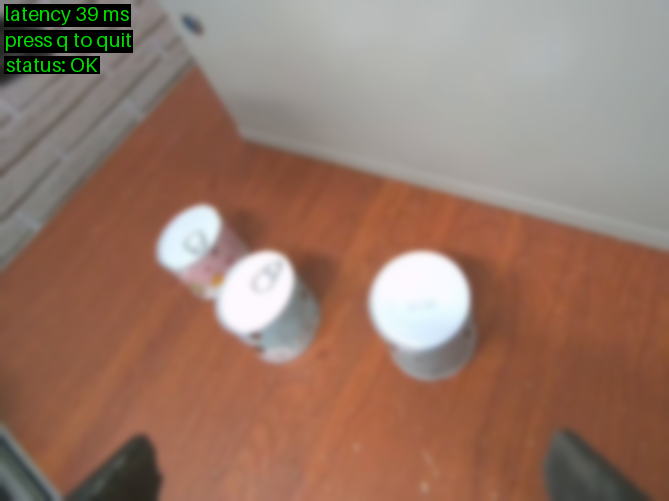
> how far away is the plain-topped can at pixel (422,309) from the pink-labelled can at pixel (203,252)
227 millimetres
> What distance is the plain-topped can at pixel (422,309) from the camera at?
293 millimetres
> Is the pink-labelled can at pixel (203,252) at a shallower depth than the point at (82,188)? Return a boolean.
True
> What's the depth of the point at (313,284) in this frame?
414 millimetres
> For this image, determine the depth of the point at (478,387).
310 millimetres
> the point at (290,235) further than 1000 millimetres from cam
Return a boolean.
False
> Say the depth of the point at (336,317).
385 millimetres
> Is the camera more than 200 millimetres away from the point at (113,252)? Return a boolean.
True
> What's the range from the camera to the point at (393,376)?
337 millimetres
